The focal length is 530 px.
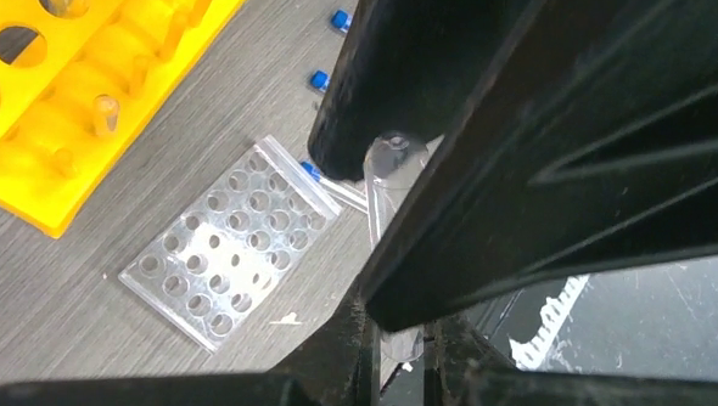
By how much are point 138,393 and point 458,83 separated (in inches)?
3.45

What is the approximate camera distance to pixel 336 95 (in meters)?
0.10

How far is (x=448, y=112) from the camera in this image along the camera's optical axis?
111 millimetres

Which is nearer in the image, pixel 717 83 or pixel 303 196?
pixel 717 83

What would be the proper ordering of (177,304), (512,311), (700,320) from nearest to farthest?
(177,304), (512,311), (700,320)

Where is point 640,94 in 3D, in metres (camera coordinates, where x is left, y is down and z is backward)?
(-0.034, -0.013, -0.060)

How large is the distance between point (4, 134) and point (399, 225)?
0.830 ft

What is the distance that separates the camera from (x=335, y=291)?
417mm

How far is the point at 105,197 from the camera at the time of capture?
1.167ft

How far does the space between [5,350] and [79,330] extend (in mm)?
39

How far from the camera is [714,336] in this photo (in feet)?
2.02

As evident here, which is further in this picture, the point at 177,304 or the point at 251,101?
the point at 251,101

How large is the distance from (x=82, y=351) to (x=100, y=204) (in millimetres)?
94

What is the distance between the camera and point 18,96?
26.3cm

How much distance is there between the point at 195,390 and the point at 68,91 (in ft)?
1.17

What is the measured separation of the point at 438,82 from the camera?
10.5 centimetres

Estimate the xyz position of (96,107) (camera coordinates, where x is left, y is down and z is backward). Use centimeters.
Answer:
(13.1, -4.8, -27.9)

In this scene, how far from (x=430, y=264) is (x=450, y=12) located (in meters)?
0.05

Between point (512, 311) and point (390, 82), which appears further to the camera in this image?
point (512, 311)

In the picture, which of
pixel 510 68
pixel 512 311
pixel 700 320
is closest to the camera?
pixel 510 68

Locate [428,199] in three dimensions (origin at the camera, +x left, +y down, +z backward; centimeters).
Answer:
(-1.0, 0.0, -7.1)

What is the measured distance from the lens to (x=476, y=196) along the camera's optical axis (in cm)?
6.8

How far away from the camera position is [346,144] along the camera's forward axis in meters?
0.11
